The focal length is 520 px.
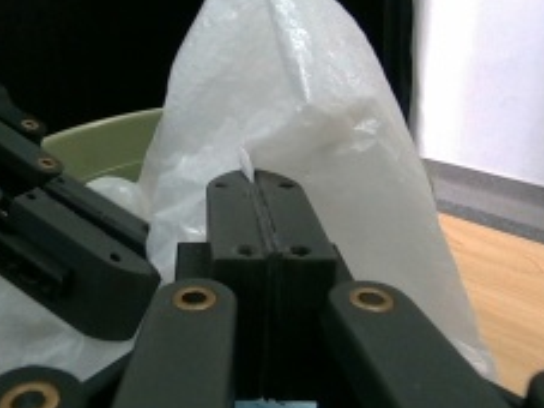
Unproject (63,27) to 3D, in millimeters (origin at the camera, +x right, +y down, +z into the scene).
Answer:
(-500, -424, 1184)

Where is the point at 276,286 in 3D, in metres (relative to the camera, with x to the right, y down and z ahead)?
(0.000, 0.012, 0.079)

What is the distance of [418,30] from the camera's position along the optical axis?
182.3 cm

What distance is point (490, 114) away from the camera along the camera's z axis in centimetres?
180.0

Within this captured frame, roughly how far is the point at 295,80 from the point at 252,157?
2.0cm

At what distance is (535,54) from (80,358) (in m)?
1.805

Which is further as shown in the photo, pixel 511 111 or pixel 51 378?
pixel 511 111

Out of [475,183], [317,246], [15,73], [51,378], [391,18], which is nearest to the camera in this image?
[51,378]

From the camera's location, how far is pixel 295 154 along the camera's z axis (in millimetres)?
119

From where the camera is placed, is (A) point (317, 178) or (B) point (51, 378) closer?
(B) point (51, 378)

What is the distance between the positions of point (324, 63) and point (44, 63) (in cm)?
122.7

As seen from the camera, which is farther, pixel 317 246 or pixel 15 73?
pixel 15 73

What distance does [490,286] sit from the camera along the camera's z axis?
473mm

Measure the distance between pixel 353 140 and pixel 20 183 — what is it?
94mm

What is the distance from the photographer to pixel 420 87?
6.257 ft

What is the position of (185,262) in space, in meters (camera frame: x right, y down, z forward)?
(-0.015, 0.010, 0.088)

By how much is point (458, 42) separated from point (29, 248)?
185.6 centimetres

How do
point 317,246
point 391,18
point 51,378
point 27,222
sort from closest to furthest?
point 51,378 < point 317,246 < point 27,222 < point 391,18

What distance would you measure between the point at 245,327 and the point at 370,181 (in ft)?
0.189

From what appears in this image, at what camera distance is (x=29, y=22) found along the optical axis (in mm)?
1119

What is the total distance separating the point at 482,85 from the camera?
5.824 ft

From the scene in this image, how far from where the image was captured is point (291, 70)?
121 mm

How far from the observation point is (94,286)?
117 mm
